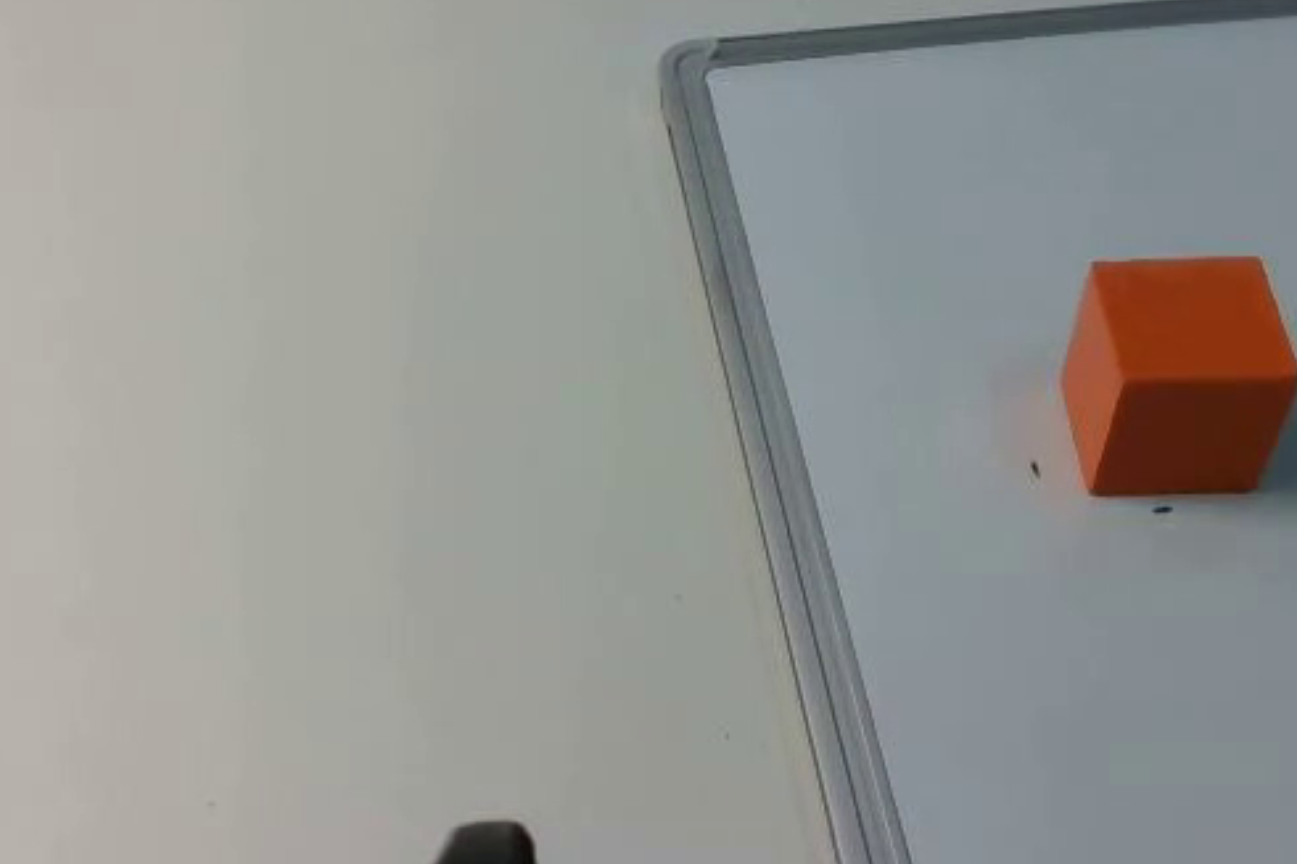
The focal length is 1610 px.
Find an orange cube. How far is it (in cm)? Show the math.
Location: (1179, 379)
Endpoints: (1176, 259), (1184, 491)
Size in the image = √((1184 - 1176)² + (491 - 259)²) = 232 px
Real size ≈ 6.7 cm
Distance = focal length · real size / size in the image = 1610 · 6.7 / 232 = 46.5 cm
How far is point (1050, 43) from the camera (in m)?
0.633
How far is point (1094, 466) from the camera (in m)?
0.472
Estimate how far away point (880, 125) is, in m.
0.602
